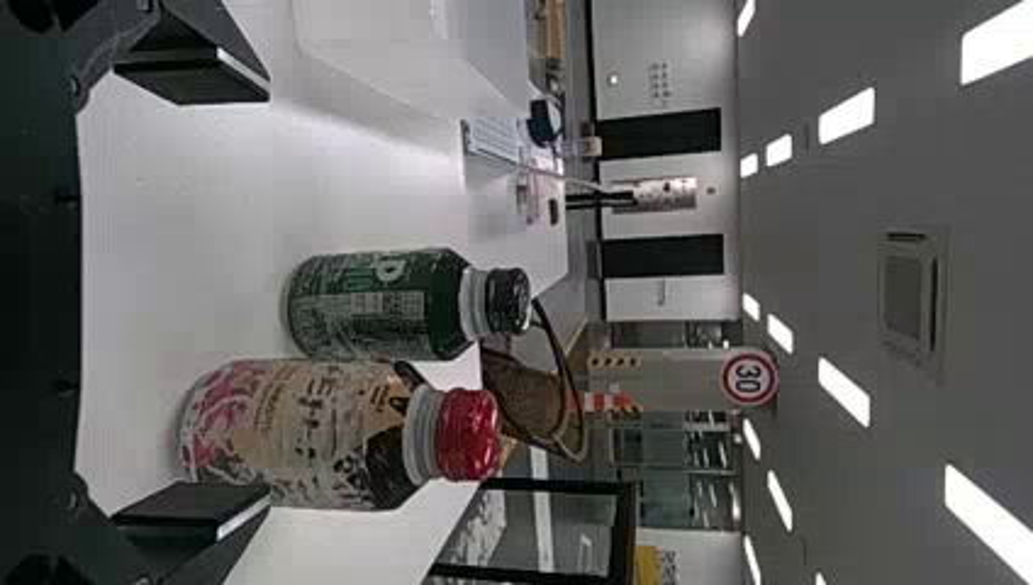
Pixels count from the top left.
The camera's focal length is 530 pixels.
To fit around the red-capped bottle at (x=334, y=432), the fingers should spread 2.2 inches.
The distance between the lens and the red-capped bottle at (x=334, y=432) is 8.0 inches.
The physical length of the red-capped bottle at (x=334, y=432) comes to roughly 5.2 inches.
